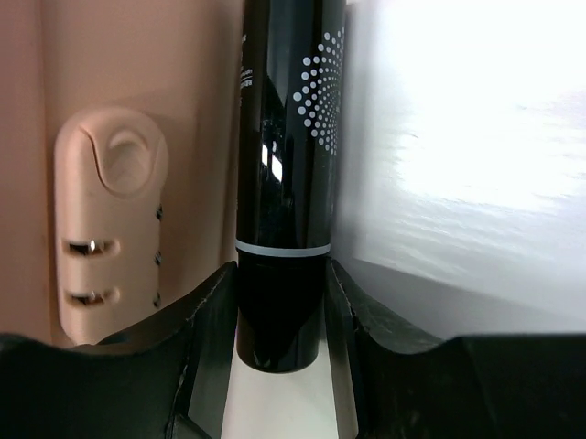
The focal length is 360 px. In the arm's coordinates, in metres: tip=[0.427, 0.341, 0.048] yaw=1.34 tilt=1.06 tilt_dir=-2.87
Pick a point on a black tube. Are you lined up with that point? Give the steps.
Black tube: pixel (291, 37)
Going straight down, the gripper lands at: (307, 265)
Gap right in the image: about 0.029 m (measured in the arm's xy plane; from this camera angle, the point appears left of the landing spot)
Gap up in the image: about 0.077 m
Image right, in the arm's axes = (cos(yaw), sin(yaw)) = (cos(1.34), sin(1.34)) = (0.229, 0.973)
Image up, in the arm's axes = (-sin(yaw), cos(yaw)) = (-0.973, 0.229)
Move = gap right * image right + gap up * image up = 0.029 * (0.229, 0.973) + 0.077 * (-0.973, 0.229) = (-0.068, 0.046) m
Target = tip + move = (0.427, 0.341) + (-0.068, 0.046) = (0.359, 0.387) m
Distance to move = sqrt((-0.068)^2 + 0.046^2) = 0.082 m
Lined up (within 0.02 m)? 0.082 >= 0.02, so no
